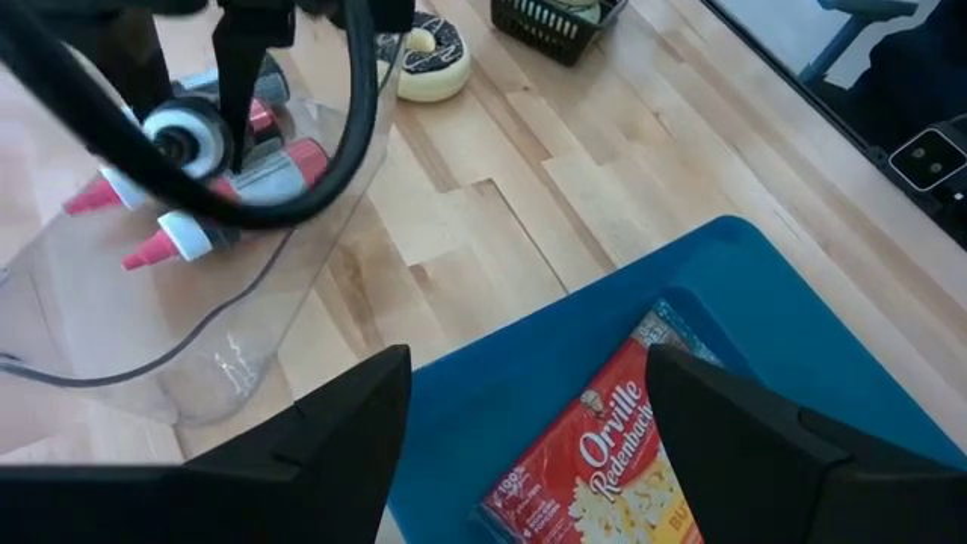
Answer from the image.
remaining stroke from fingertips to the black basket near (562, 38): 366 mm
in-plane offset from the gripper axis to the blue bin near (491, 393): Left by 8 mm and down by 101 mm
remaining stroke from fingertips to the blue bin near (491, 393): 141 mm
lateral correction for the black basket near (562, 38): Right
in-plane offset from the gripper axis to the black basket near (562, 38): Right by 53 mm and up by 105 mm
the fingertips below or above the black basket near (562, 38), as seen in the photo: Below
